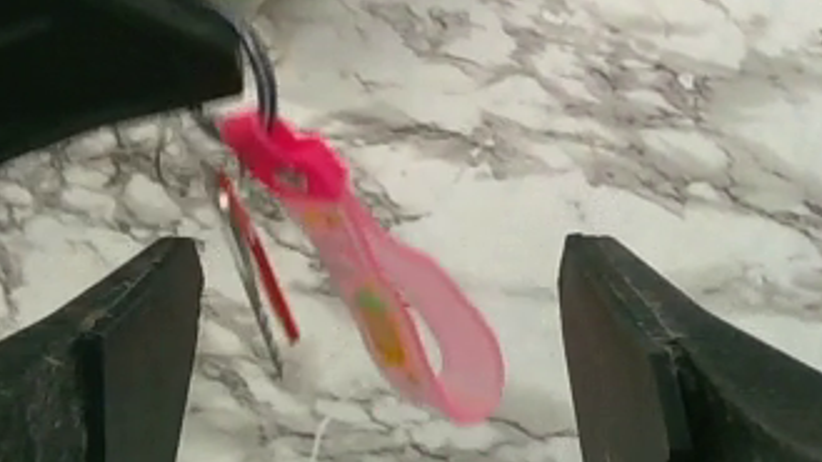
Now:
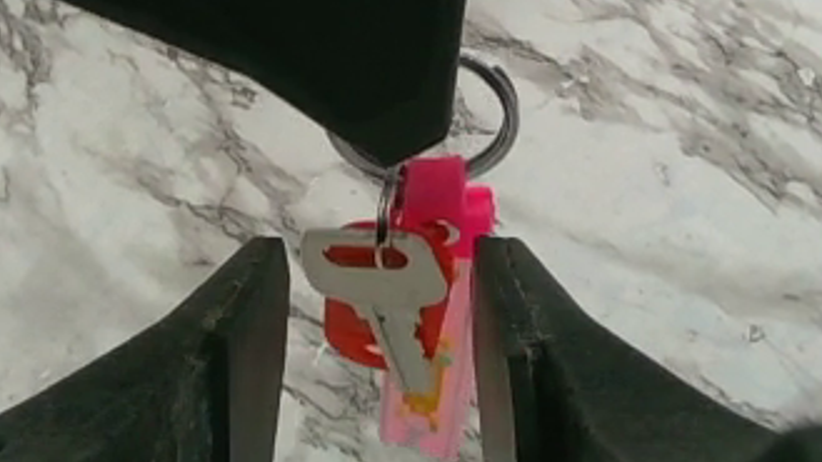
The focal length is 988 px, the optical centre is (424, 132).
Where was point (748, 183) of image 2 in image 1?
[653, 196]
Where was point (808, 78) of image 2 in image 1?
[688, 82]
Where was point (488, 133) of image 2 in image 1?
[414, 218]
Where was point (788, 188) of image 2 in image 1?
[689, 191]
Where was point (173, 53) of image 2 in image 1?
[123, 226]
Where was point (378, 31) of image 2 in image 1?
moved
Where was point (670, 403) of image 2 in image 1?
on the gripper
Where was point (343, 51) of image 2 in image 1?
moved
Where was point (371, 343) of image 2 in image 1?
moved
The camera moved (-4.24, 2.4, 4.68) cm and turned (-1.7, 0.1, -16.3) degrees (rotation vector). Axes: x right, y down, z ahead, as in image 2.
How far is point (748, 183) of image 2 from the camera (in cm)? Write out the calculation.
Same point in image 1: (653, 196)
Lens distortion: small
With the camera's turn undone = (653, 196) rotated by (1.7, -0.1, 16.3) degrees = (628, 228)
Shift in x = 628 - 748 = -120 px
Pixels from centre = 628 - 424 = 204 px
Depth = (focal length * move right - pixels from centre * move ahead) / shift = (988 * (-4.24) - 204 * 4.68) / (-120) = (-4189.12 - 954.72) / (-120) = -5143.84 / (-120) = 42.9 cm
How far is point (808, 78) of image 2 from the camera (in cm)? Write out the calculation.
Same point in image 1: (688, 82)
Lens distortion: small
With the camera's turn undone = (688, 82) rotated by (1.7, -0.1, 16.3) degrees = (694, 129)
Shift in x = 694 - 808 = -114 px
Pixels from centre = 694 - 424 = 270 px
Depth = (focal length * move right - pixels from centre * move ahead) / shift = (988 * (-4.24) - 270 * 4.68) / (-114) = (-4189.12 - 1263.6) / (-114) = -5452.72 / (-114) = 47.8 cm
